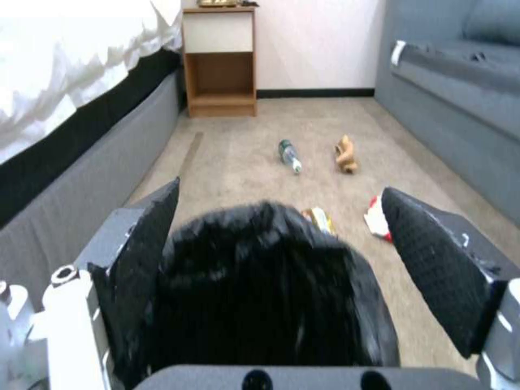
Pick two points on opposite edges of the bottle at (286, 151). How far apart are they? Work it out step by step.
Real size ≈ 14.9 cm
Endpoints: (282, 140), (296, 173)
Apparent size = sqrt((296 - 282)^2 + (173 - 140)^2) = 36 px
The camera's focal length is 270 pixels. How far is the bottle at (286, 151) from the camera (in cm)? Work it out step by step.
Depth = focal length * real size / apparent size = 270 * 14.9 / 36 = 111.8 cm
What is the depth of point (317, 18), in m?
1.69
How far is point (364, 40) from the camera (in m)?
1.74
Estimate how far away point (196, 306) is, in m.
0.34
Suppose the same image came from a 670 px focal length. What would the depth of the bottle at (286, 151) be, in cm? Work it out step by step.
Depth = focal length * real size / apparent size = 670 * 14.9 / 36 = 277.3 cm
